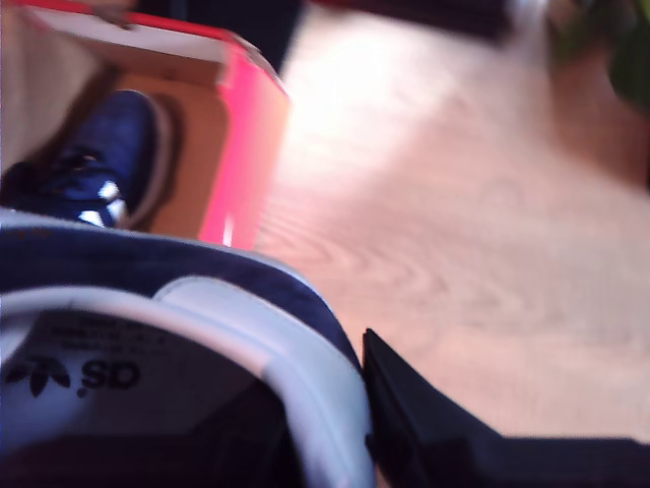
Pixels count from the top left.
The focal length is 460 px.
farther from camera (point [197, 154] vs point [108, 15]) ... Point [197, 154]
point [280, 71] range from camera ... 42 cm
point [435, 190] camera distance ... 38 cm
